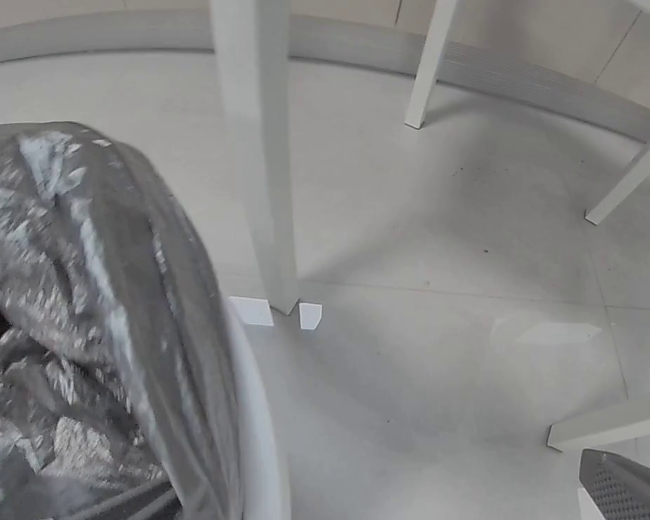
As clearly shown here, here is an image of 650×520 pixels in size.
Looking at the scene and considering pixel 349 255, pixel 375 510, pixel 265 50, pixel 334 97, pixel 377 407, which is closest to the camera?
pixel 265 50

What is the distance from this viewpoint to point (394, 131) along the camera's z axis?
1.793 ft

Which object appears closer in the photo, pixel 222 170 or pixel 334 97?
pixel 222 170

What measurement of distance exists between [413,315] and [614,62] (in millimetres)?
570

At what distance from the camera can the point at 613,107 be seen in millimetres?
567

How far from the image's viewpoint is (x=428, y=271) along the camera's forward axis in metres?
0.42

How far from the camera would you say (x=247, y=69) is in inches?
6.17

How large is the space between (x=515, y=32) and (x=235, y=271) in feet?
1.80

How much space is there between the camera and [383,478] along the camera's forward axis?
301 mm

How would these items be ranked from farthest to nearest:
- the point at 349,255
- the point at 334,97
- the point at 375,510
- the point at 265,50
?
the point at 334,97 → the point at 349,255 → the point at 375,510 → the point at 265,50

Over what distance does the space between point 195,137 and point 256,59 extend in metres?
0.41

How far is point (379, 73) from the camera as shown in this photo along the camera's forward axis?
2.080ft

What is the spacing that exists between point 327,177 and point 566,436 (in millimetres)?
422

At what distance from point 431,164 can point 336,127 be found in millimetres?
155

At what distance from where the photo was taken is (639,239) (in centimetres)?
46.8

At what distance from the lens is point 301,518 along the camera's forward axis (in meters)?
0.28

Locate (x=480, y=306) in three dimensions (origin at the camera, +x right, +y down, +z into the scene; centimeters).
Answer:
(18.1, 5.4, 39.5)

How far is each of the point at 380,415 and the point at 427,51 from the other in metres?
0.46

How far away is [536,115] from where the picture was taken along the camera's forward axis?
0.61 meters

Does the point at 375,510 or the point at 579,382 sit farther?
the point at 579,382

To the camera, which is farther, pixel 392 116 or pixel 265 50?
pixel 392 116

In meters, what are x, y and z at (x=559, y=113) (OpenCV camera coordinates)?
(0.474, -0.316, 0.623)

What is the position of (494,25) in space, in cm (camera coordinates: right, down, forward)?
(25.0, -37.6, 47.3)
